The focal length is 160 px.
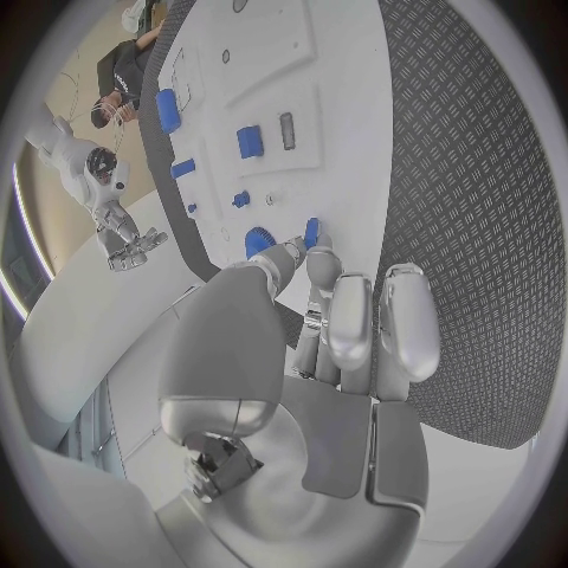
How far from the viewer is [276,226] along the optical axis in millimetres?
182

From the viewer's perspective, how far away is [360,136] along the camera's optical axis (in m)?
0.083

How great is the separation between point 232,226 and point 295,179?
5.59 inches

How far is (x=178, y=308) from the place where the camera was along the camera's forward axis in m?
1.474

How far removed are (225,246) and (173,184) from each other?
0.241 metres

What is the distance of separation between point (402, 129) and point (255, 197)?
0.156m

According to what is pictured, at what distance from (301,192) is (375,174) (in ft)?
0.220

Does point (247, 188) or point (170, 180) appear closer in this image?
point (247, 188)

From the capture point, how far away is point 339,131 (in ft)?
0.294

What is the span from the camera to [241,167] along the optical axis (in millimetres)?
157

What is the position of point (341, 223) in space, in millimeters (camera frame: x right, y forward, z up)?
(47, 130, 45)

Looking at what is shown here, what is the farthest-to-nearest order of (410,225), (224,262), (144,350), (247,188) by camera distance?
(144,350)
(224,262)
(247,188)
(410,225)

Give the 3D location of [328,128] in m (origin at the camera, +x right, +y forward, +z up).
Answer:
(0.030, 0.092, 0.091)

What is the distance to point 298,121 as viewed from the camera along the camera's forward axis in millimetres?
96

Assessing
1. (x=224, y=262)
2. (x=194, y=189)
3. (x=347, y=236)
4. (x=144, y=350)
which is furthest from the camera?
(x=144, y=350)

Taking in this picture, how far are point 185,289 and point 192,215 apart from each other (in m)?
1.513

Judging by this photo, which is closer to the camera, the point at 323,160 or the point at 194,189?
the point at 323,160

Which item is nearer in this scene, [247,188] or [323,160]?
[323,160]

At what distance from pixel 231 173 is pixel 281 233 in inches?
3.56

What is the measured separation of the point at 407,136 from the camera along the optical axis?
0.225 feet

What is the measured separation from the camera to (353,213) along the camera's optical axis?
119mm

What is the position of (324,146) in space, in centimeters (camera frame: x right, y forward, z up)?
(2.8, 10.1, 8.5)

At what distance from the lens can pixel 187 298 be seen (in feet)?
5.064
